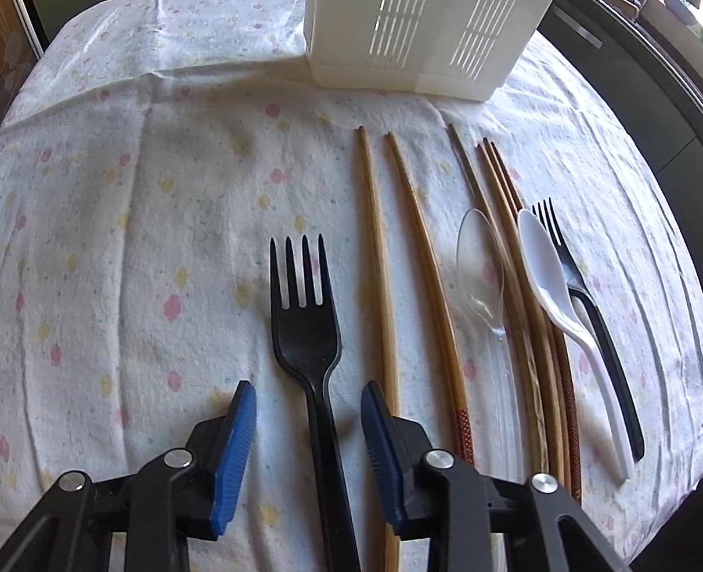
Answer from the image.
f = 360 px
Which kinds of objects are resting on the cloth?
Forks, spoons, chopsticks and a basket
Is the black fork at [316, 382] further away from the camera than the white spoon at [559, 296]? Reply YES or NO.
NO
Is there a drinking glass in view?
No
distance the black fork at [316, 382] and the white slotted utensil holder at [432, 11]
around 19.6cm
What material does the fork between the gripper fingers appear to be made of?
Black plastic
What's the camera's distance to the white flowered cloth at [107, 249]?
around 13.3cm
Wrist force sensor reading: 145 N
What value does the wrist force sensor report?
145 N
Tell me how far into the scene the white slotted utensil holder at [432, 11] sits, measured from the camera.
around 14.9cm
